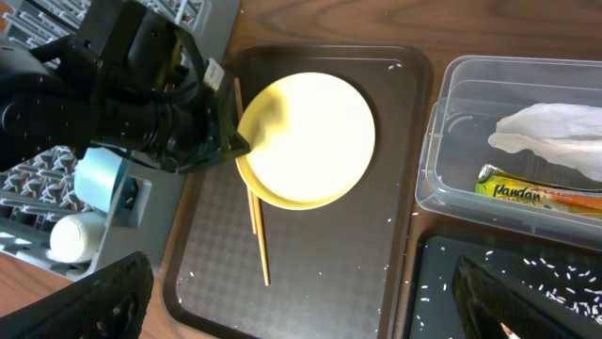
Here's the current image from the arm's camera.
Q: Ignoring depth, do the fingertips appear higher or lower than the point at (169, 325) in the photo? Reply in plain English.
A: The fingertips are higher in the photo.
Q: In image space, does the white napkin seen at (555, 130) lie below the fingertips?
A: No.
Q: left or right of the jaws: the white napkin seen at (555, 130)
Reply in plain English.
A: I'm going with right.
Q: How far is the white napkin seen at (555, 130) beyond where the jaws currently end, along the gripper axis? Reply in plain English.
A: 0.216 m or so.
